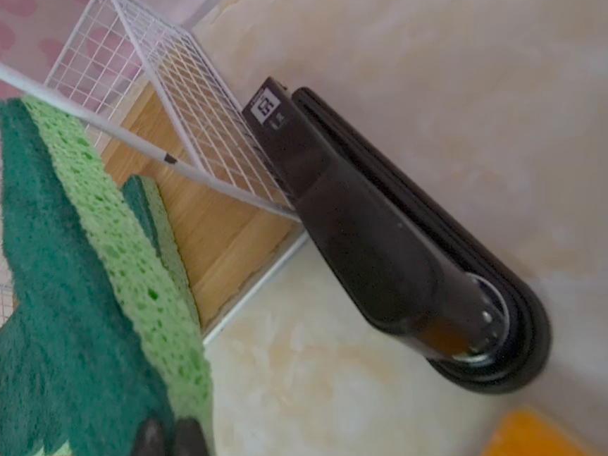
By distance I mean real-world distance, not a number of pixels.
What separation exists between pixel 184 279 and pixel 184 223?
34mm

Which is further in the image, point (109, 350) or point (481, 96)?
point (481, 96)

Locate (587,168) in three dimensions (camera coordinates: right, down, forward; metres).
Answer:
(0.091, -0.021, 0.195)

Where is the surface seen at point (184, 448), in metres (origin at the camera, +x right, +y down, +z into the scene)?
(-0.021, 0.036, 0.084)

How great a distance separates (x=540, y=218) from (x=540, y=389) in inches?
2.12

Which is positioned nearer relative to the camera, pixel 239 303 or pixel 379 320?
pixel 379 320

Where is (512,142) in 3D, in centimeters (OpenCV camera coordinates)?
(7.4, -3.2, 20.9)

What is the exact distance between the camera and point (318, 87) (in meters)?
0.267

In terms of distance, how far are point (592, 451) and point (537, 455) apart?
0.071ft

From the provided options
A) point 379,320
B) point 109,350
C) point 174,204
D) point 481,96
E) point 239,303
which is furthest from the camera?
point 174,204

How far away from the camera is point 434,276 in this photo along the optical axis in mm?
149

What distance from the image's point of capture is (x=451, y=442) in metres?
0.200

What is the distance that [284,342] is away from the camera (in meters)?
0.247

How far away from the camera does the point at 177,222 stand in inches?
11.38

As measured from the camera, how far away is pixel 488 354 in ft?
0.620

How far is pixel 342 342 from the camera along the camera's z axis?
23.1 cm

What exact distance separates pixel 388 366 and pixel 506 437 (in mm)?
52

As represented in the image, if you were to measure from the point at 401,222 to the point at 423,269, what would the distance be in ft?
0.051

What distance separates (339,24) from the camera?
0.882ft

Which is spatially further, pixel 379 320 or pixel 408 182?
pixel 408 182

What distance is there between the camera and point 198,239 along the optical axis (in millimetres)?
275

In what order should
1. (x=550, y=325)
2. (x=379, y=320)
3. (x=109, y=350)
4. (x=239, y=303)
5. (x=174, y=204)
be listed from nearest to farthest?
(x=109, y=350)
(x=379, y=320)
(x=550, y=325)
(x=239, y=303)
(x=174, y=204)

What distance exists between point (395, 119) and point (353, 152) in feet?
0.080
